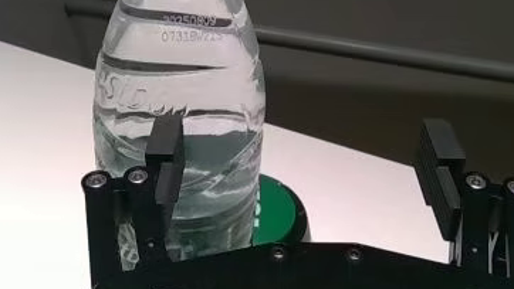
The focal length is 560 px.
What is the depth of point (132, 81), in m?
0.174
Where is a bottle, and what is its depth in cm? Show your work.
Pixel: (179, 102)
Edge pixels: (95, 67), (261, 67)
Size in the image = 261 − 95 = 166 px
Physical size ≈ 5.6 cm
Distance = focal length × physical size ÷ size in the image = 560 × 5.6 ÷ 166 = 18.9 cm
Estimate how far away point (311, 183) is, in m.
0.395
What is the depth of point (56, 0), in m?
0.690
